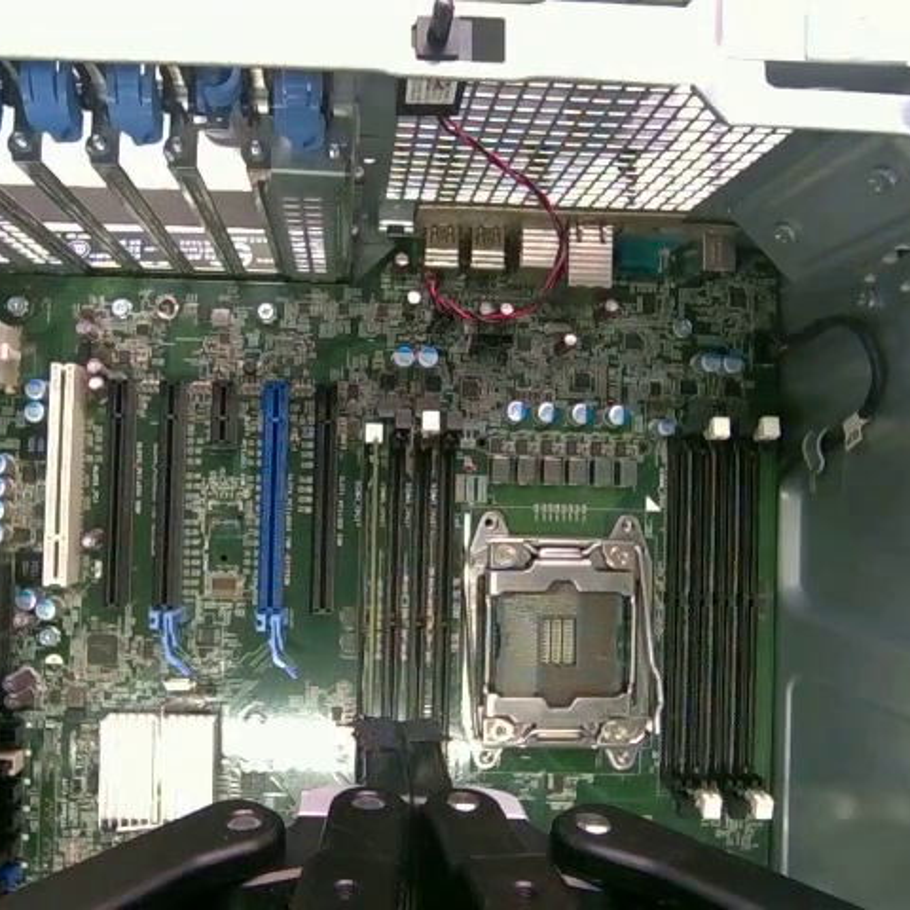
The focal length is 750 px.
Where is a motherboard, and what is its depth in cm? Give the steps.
Pixel: (298, 510)
Endpoints: (16, 572), (774, 556)
Span in pixels = √((774 − 16)² + (572 − 556)²) = 758 px
Real span ≈ 31.0 cm
Distance from the camera = focal length × real span / span in pixels = 750 × 31.0 / 758 = 30.7 cm
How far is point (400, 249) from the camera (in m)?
0.307
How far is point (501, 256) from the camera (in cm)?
29.3
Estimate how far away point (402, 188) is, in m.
0.260
